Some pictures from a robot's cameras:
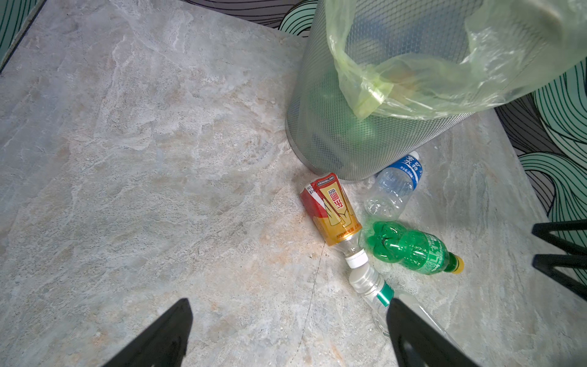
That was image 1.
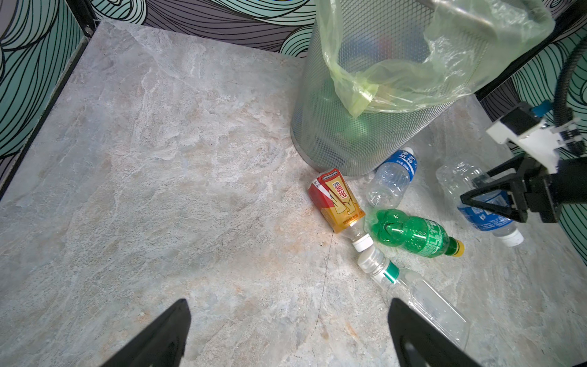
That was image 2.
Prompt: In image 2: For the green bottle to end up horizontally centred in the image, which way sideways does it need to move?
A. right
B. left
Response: B

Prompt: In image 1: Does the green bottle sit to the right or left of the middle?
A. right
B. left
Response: A

